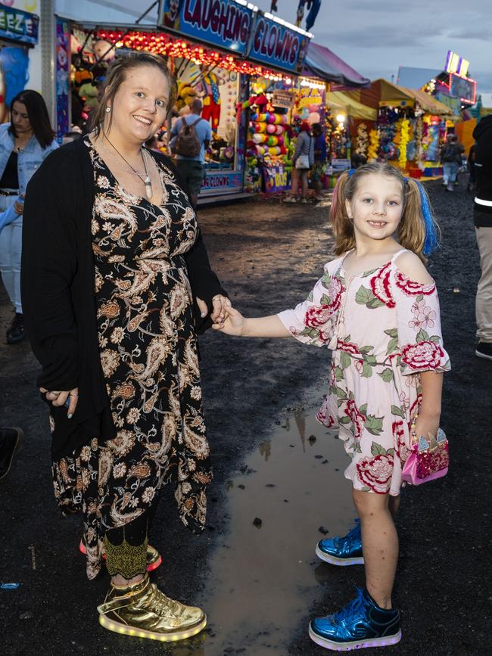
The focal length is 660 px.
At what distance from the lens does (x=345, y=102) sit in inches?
1079

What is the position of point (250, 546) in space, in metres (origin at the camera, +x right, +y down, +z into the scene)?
(0.02, 1.01, 3.08)

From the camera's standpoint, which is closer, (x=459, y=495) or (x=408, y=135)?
(x=459, y=495)

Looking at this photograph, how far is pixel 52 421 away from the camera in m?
2.43

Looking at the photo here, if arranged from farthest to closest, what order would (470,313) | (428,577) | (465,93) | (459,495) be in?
(465,93) → (470,313) → (459,495) → (428,577)

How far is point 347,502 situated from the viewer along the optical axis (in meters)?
3.48

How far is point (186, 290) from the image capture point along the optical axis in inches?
99.3

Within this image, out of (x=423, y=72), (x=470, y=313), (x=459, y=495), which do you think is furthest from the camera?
(x=423, y=72)

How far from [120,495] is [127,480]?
6 cm

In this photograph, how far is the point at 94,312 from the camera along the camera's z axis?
7.39 feet

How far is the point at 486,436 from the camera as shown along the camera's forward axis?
169 inches

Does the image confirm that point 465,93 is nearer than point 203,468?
No

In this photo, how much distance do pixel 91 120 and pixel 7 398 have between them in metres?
2.77

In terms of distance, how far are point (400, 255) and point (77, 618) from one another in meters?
1.85

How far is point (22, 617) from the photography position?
258 centimetres

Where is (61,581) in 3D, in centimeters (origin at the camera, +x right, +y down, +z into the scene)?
(-78, 107, 280)

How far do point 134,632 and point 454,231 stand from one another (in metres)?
13.4

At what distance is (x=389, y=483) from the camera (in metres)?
2.35

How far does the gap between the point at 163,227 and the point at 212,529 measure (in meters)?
1.59

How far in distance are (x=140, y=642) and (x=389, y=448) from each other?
3.88 ft

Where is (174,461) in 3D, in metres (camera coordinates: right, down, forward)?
(-0.28, 0.53, 2.64)

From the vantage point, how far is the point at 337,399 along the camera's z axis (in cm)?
258

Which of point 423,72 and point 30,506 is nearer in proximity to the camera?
point 30,506
